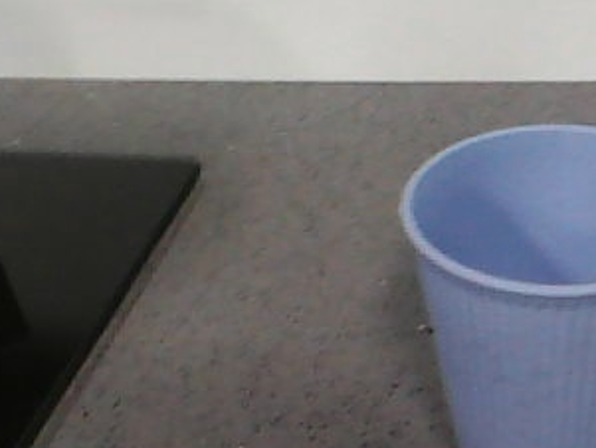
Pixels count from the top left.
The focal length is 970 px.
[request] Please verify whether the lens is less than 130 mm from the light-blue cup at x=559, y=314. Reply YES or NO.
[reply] NO
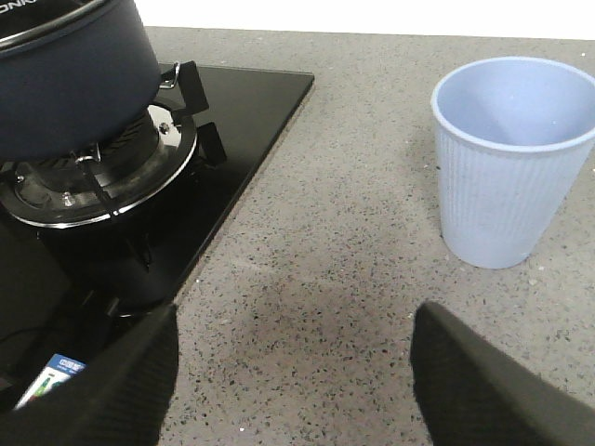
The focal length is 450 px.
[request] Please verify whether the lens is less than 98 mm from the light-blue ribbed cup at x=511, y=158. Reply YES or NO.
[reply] NO
